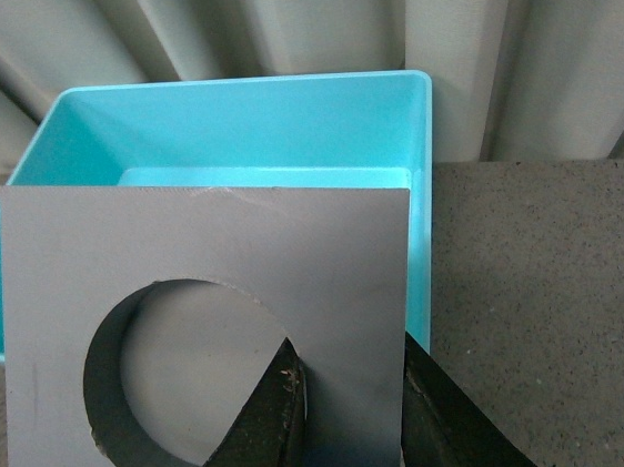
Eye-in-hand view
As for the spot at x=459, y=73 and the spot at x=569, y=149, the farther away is the spot at x=569, y=149.
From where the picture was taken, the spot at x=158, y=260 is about 3.4 inches away.
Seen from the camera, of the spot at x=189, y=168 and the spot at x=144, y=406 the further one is the spot at x=189, y=168.
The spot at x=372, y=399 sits 3.3 inches from the camera.
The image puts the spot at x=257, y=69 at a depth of 15.1 inches.
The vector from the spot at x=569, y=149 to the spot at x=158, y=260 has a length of 15.7 inches.
